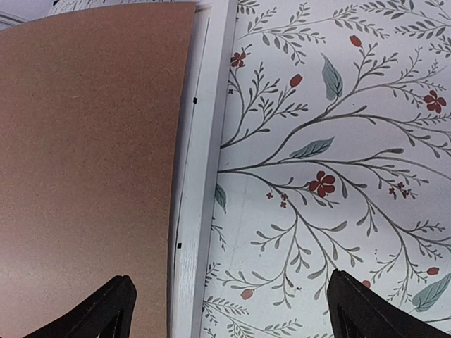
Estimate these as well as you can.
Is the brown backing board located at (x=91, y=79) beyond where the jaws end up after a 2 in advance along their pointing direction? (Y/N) Y.
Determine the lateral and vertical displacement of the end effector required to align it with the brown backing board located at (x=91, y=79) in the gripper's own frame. Left by 11 cm and up by 8 cm.
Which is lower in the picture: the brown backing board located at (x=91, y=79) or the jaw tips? The jaw tips.
